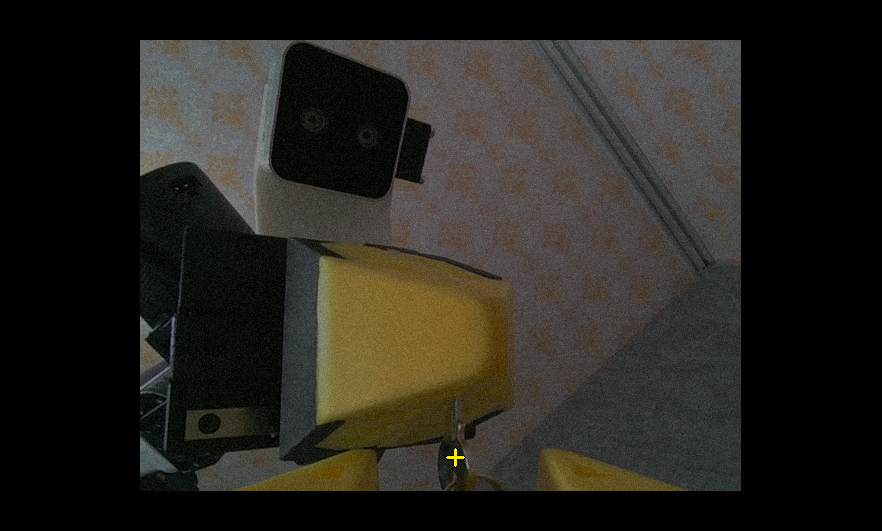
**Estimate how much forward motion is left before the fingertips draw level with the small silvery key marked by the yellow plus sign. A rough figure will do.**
1 cm

